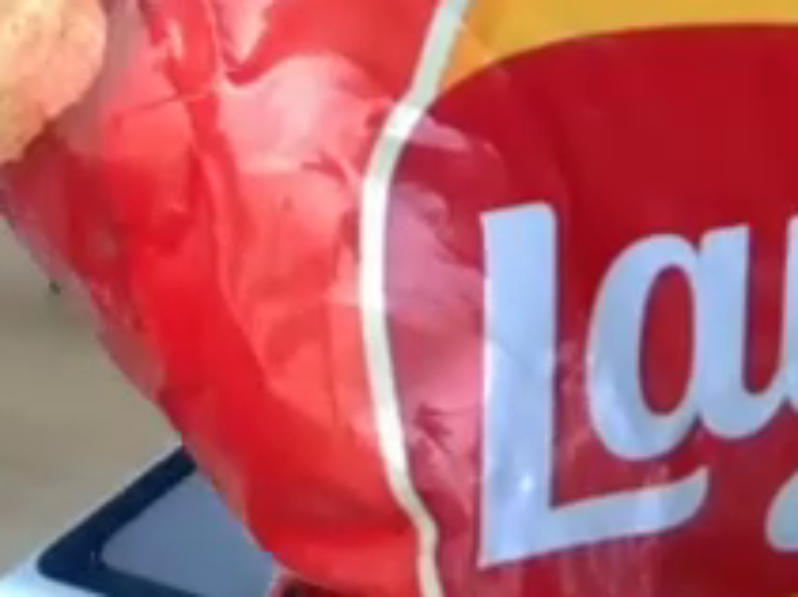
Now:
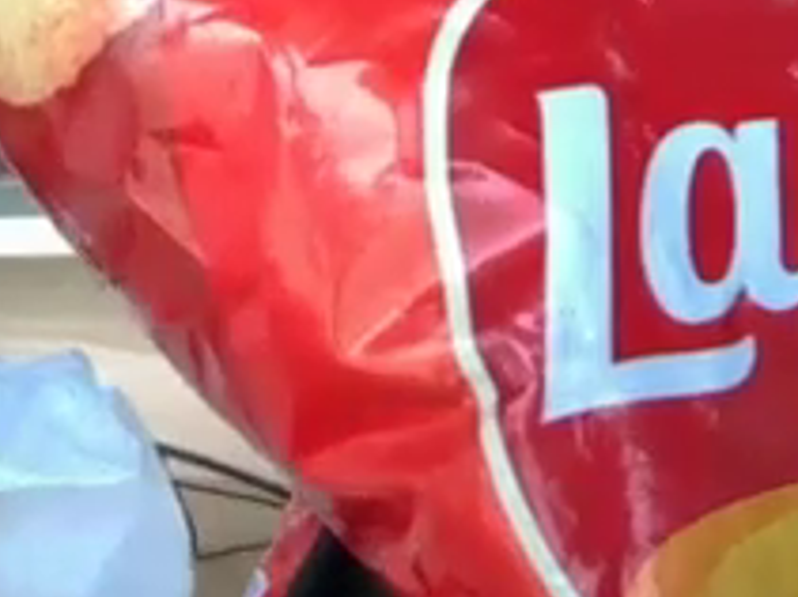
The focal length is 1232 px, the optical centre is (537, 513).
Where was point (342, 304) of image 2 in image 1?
moved
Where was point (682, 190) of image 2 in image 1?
moved
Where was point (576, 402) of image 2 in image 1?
moved
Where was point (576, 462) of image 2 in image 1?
moved
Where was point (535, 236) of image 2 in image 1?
moved
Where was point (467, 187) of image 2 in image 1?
moved
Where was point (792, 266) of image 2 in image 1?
moved
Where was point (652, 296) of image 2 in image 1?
moved
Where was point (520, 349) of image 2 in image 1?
moved
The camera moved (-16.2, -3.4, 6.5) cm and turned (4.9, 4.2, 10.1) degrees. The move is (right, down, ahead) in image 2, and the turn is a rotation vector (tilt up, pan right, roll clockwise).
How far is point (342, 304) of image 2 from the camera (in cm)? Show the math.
Same point in image 1: it moved, so can't triangulate
Estimated depth ≈ 7.0 cm
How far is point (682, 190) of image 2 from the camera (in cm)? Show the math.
Same point in image 1: it moved, so can't triangulate
Estimated depth ≈ 6.7 cm
